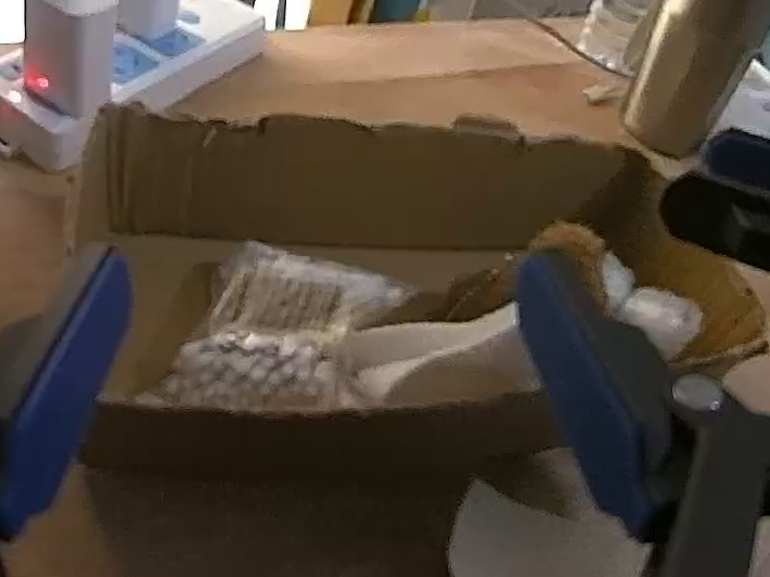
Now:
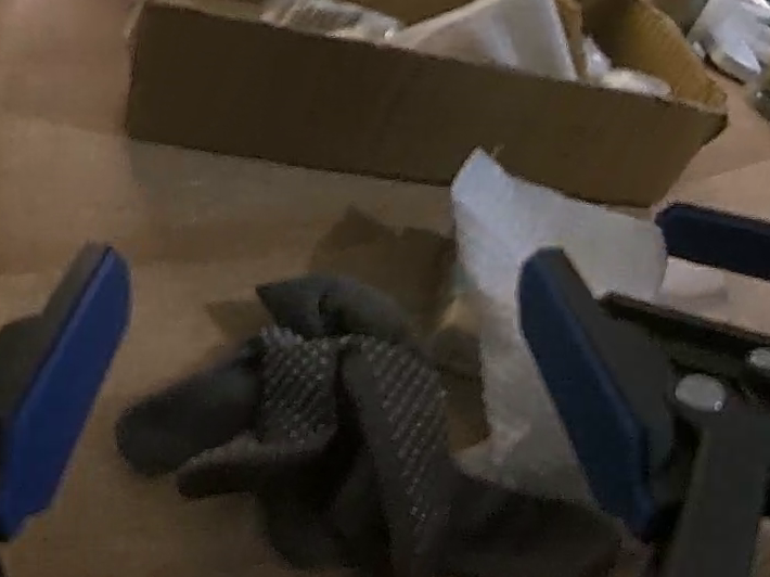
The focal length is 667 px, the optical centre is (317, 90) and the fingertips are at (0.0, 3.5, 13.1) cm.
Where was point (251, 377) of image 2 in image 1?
out of view
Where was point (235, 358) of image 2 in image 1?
out of view
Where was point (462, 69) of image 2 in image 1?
[450, 413]
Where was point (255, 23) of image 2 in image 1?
[205, 388]
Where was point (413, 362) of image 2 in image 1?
out of view
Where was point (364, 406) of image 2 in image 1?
out of view
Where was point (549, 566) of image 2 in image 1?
out of view
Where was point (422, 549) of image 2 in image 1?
out of view
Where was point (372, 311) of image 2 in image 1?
out of view
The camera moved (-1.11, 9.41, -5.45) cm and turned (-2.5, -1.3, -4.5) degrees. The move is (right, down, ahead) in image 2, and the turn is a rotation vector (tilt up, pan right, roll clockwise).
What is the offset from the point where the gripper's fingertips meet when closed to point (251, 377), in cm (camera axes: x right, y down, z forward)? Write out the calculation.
In image 1: out of view, so can't triangulate
Depth ≈ 16.9 cm
Right of the camera ≈ -1.8 cm
Down from the camera ≈ 7.8 cm
Offset = (right, down, depth) - fingertips = (-1.8, 7.8, 16.9) - (0.0, 3.5, 13.1) = (-1.8, 4.3, 3.8) cm
Between the fingers? no
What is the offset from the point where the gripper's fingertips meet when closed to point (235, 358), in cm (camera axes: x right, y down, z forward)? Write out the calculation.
In image 1: out of view, so can't triangulate
Depth ≈ 17.5 cm
Right of the camera ≈ -2.3 cm
Down from the camera ≈ 7.5 cm
Offset = (right, down, depth) - fingertips = (-2.3, 7.5, 17.5) - (0.0, 3.5, 13.1) = (-2.3, 4.0, 4.4) cm
Between the fingers? no
